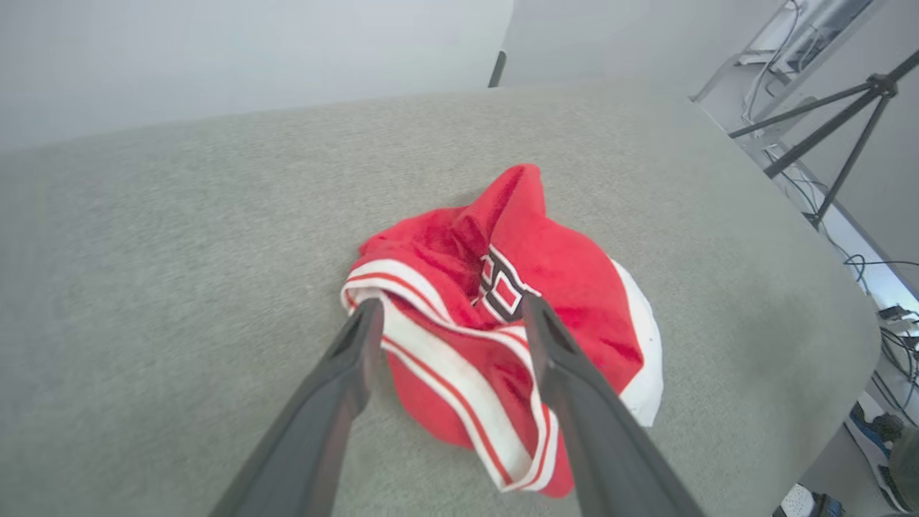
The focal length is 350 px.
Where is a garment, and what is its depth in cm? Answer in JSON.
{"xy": [470, 403], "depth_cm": 16.3}
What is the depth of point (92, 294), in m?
0.198
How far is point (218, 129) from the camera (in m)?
0.302
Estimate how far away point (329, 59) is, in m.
0.484
